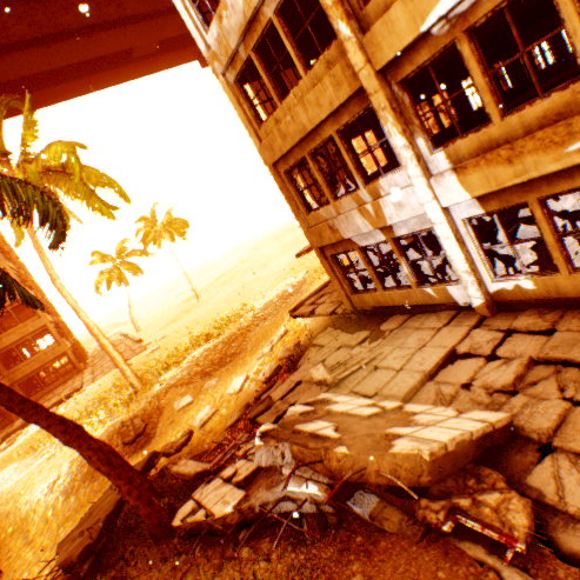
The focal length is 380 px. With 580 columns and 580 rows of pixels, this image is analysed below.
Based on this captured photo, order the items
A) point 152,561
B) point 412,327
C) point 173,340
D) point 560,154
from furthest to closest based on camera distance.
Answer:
point 173,340 > point 412,327 > point 152,561 > point 560,154

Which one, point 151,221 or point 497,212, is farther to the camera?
point 151,221

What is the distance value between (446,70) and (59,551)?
21.5m

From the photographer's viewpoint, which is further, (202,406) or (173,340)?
(173,340)

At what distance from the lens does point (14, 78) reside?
59.7 ft

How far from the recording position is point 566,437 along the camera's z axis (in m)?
4.86

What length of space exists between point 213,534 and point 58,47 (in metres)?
21.9

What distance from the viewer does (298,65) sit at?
881 cm

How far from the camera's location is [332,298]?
1608 centimetres

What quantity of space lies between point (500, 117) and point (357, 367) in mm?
6014

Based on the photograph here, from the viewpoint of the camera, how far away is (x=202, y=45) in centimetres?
1098

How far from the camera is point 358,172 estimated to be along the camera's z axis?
9324 mm

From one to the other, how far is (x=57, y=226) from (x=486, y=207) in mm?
8373

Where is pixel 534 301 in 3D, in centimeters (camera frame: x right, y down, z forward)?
(492, 23, 758)

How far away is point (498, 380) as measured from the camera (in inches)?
250

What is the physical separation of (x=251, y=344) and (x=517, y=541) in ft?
55.4

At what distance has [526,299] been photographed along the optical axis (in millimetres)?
7686

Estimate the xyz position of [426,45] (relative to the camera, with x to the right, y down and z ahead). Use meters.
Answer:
(2.37, -4.26, 6.39)

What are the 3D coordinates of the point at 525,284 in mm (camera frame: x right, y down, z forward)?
(4698, -126, 7508)

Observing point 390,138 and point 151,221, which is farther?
point 151,221

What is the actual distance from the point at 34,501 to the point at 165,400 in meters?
5.95

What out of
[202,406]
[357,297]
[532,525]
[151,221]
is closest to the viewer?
[532,525]

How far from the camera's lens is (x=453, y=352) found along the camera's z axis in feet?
25.9
